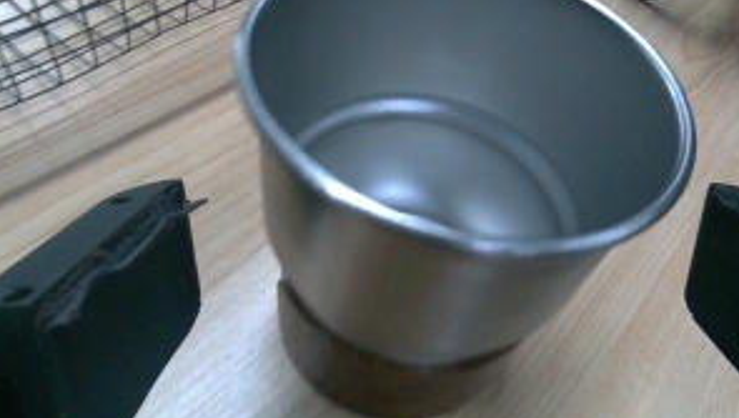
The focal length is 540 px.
Report the depth value at the surface at (434,56). Report lengths in centimetres.
13
Find the depth of the surface at (78,51). Report lengths in centimetres.
21
Checking: how far is the surface at (499,221) from my camera right now? Report lengths in centimetres.
13
From where the camera stands, is the surface at (46,206) or the surface at (324,143) closer?
surface at (324,143)
Tell me how far into the scene the surface at (281,173) sits, measured from the camera. Report lengths in centimetres.
8
What's the depth to the surface at (592,121)? Report lengths in centimetres.
12
